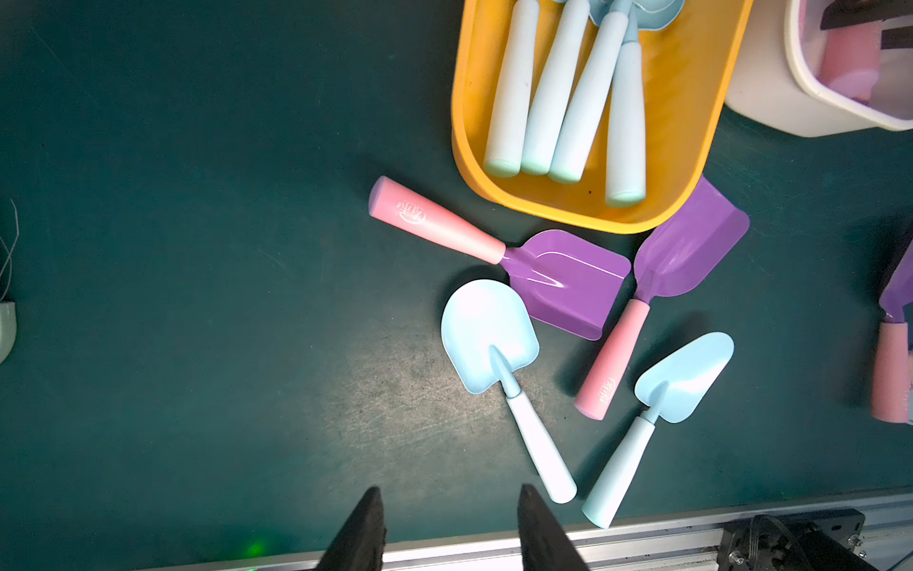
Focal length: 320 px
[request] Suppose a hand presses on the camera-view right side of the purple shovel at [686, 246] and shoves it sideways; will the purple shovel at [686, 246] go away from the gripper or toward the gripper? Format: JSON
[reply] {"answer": "toward the gripper"}
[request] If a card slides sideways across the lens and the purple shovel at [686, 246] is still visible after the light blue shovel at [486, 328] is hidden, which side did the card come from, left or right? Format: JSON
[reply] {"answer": "left"}
